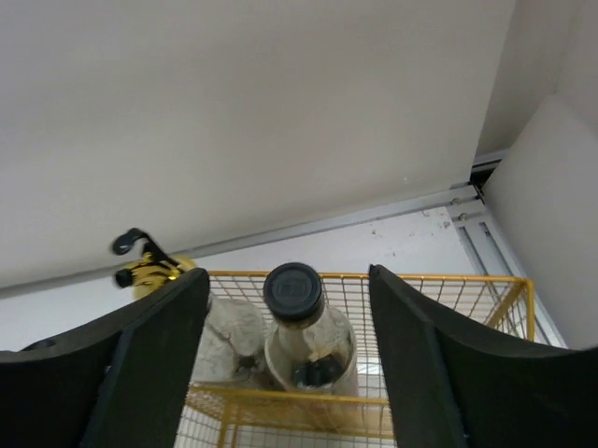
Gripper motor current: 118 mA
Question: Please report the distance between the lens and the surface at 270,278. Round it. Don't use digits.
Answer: Eight inches.

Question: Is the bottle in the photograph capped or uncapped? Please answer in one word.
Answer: Capped

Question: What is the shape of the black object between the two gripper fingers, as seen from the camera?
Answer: It appears round.

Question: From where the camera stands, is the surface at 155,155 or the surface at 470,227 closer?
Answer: The surface at 155,155.

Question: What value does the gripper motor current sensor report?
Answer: 118 mA

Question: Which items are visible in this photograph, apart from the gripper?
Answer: Wire basket, clear bottle, yellow-and-black object, pale wrapped item, white panels

